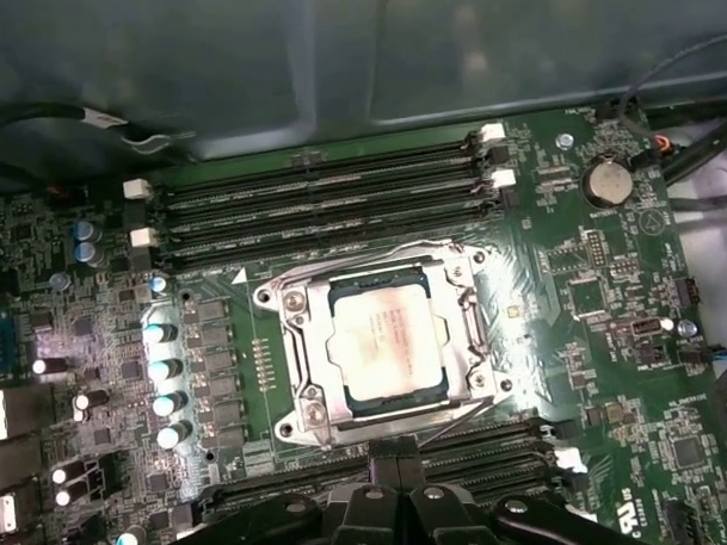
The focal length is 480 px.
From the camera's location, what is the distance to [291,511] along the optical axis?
0.329 feet

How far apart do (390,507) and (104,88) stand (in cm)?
14.8

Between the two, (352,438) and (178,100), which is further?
(352,438)

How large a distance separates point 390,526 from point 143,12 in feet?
0.443

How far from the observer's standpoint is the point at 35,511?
0.180 m

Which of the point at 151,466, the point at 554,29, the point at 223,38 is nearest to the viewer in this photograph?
the point at 223,38

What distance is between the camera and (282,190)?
0.205 meters

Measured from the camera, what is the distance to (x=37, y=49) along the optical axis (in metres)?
0.127

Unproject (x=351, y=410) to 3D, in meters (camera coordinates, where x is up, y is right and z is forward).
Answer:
(-0.056, -0.005, 0.193)

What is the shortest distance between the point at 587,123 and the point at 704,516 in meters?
0.181

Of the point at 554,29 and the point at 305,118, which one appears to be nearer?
the point at 554,29

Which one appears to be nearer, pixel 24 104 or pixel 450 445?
pixel 24 104

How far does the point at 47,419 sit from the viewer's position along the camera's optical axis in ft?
0.613

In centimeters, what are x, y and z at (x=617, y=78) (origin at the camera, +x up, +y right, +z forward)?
(8.5, 11.1, 20.5)

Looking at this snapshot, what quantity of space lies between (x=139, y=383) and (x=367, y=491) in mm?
123

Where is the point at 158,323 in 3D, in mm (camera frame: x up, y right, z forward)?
(-21, -85, 195)

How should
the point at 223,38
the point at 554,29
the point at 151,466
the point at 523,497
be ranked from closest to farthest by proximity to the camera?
the point at 523,497 → the point at 223,38 → the point at 554,29 → the point at 151,466

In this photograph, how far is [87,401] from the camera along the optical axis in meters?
0.179

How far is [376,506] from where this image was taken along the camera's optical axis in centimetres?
10.2

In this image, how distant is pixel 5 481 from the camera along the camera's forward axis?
16.4 cm

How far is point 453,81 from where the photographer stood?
0.598 ft

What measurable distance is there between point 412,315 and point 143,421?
4.61 inches

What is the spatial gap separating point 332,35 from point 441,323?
4.55 inches
